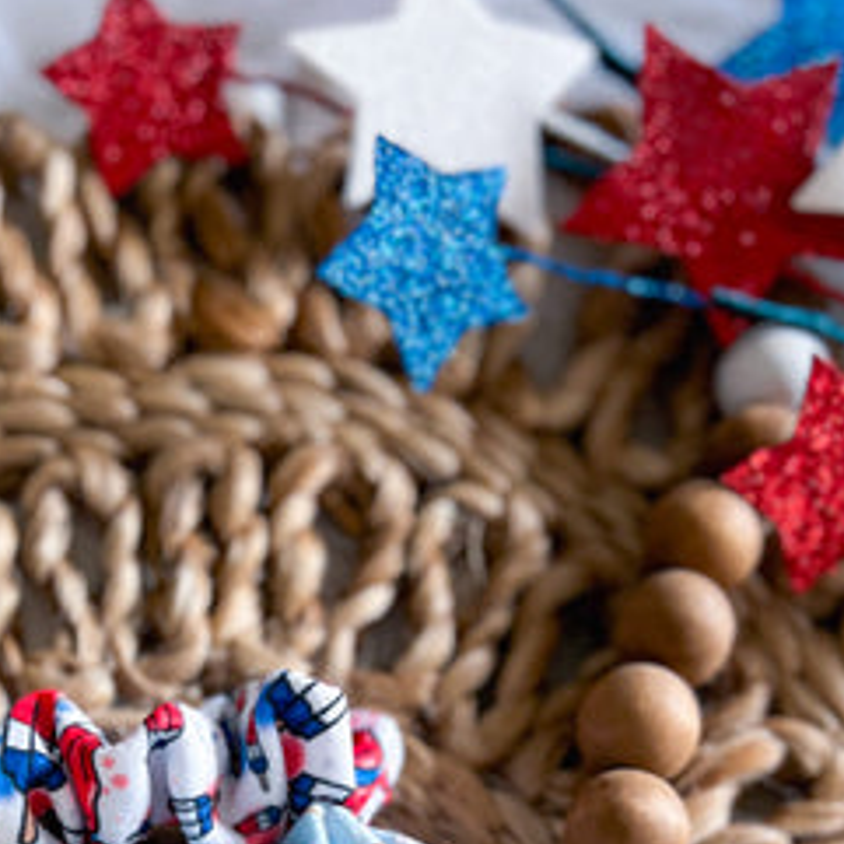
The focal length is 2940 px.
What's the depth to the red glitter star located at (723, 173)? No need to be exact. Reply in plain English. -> I'd say 435 mm.
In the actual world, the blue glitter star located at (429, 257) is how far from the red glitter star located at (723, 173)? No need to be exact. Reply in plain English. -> Looks like 49 mm.
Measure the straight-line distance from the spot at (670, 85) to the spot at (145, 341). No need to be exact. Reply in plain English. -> My estimate is 87 mm.
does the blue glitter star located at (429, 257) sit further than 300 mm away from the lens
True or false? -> True.
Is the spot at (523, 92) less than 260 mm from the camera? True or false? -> False.
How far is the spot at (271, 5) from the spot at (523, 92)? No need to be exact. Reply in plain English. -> That's roughly 51 mm.
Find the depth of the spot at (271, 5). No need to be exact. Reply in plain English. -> I'd say 467 mm.
